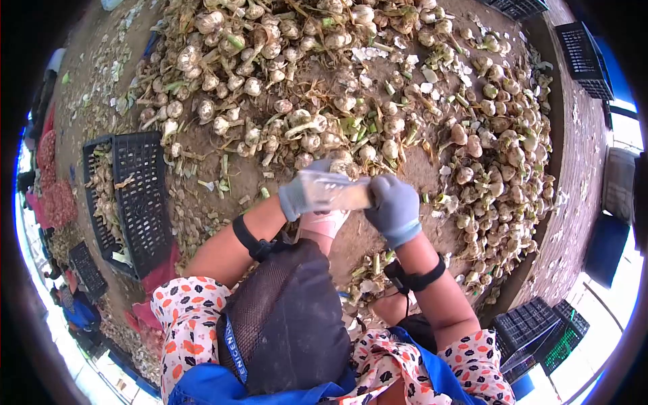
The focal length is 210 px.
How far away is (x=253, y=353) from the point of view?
113 mm

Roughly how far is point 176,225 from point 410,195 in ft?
2.394

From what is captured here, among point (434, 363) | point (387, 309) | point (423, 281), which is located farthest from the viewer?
point (387, 309)

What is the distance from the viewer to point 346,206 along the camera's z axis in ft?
0.899

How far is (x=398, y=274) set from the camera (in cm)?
36.6

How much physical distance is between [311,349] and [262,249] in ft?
0.657

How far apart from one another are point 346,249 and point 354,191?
0.334 meters

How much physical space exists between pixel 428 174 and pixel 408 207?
27.5cm

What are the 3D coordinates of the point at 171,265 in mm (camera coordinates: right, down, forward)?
(-604, 228, 577)

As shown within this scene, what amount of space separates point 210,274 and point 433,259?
360 mm

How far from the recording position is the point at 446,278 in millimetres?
307

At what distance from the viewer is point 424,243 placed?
0.324 m

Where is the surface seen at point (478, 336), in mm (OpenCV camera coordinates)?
(213, 193, 201)

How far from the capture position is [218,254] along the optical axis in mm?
269

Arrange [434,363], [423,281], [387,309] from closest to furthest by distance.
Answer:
[434,363]
[423,281]
[387,309]

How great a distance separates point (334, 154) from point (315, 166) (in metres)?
0.167

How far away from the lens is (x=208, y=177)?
0.528 m

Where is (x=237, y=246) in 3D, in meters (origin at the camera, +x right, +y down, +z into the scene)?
(-0.142, 0.062, 0.279)

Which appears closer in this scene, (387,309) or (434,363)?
(434,363)

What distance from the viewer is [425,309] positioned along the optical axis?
313mm

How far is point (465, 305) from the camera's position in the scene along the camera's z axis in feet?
0.921
